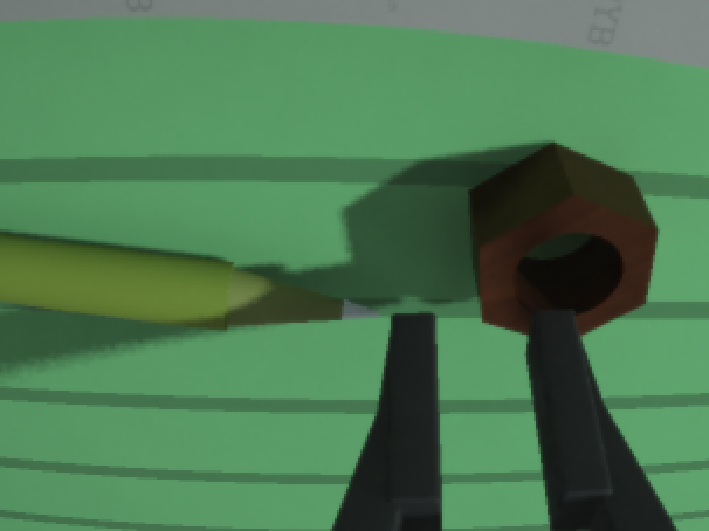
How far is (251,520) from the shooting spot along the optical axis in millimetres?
216

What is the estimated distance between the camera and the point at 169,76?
117mm

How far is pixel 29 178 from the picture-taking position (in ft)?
0.428

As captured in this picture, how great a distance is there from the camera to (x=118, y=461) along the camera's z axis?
0.640ft

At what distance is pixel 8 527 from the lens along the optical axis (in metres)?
0.229

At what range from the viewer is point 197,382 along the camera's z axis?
170 mm
